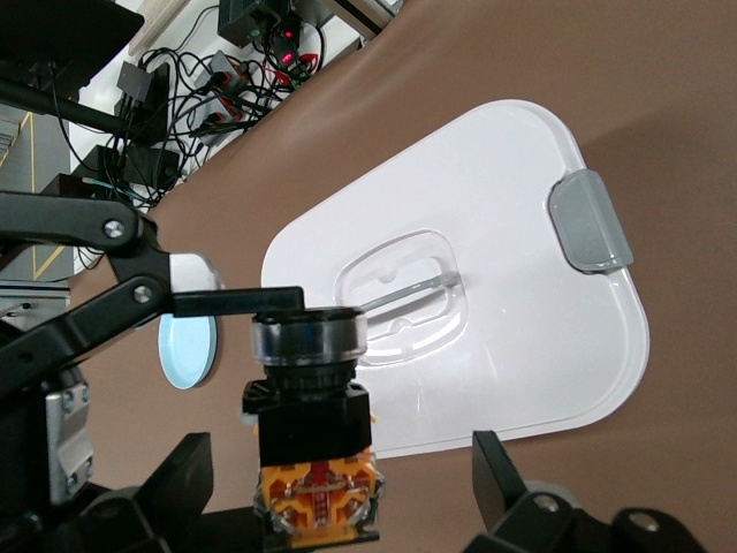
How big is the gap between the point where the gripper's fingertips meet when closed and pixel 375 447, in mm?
219

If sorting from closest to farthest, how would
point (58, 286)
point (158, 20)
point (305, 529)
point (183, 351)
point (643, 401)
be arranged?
point (305, 529)
point (643, 401)
point (183, 351)
point (158, 20)
point (58, 286)

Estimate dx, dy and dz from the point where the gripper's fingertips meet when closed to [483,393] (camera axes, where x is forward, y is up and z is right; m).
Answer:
(0.147, -0.020, 0.089)

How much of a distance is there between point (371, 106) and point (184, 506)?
554mm

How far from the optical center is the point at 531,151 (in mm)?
300

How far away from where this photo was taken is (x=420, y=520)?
499 millimetres

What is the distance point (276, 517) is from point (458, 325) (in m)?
0.212

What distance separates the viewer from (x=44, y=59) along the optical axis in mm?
855

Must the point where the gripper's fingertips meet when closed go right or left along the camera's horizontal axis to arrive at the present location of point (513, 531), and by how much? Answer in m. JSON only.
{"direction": "right", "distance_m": 0.040}

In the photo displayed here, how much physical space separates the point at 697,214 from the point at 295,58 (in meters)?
0.579

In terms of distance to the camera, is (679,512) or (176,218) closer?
(679,512)

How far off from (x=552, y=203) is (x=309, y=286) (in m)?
0.233

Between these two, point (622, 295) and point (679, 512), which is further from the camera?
point (679, 512)

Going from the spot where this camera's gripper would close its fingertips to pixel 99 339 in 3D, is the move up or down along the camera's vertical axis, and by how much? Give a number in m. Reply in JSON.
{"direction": "up", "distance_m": 0.041}

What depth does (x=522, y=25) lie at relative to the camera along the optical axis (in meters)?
0.474

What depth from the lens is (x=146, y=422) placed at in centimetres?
91.2

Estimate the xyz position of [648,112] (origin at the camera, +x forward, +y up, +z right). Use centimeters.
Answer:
(39.4, 14.8, 24.8)

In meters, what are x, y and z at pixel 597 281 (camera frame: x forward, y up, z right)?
(0.266, -0.002, 0.136)

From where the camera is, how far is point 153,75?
100.5 cm

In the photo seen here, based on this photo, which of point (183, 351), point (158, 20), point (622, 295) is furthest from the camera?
point (158, 20)

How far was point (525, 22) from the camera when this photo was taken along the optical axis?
1.546 ft

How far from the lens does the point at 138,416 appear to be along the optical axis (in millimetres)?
935

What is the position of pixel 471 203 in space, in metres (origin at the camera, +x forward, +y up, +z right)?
(0.327, 0.055, 0.073)

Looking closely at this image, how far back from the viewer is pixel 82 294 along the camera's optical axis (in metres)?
1.178

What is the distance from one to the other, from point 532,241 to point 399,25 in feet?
1.333

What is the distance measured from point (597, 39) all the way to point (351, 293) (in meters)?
0.339

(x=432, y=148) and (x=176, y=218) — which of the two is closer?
(x=432, y=148)
